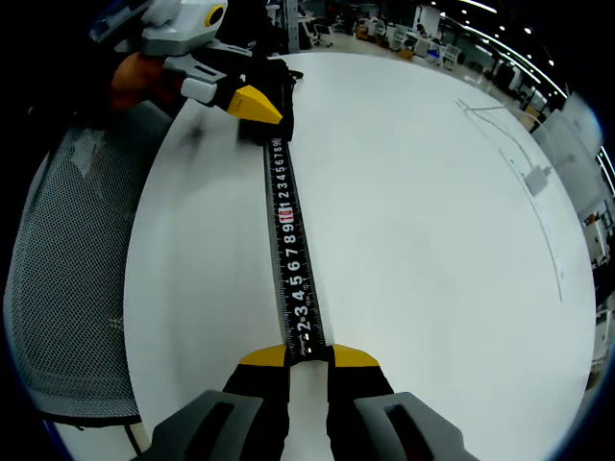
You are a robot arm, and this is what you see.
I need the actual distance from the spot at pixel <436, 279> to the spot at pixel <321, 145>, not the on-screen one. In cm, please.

About 16.1cm, straight-line.

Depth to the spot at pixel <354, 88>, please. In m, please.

Around 0.231m.

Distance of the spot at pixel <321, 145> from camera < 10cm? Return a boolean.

False

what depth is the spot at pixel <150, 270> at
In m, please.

0.141m, roughly.

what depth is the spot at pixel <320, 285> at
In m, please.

That's 0.137m.

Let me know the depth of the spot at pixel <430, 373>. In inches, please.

4.3in, roughly.

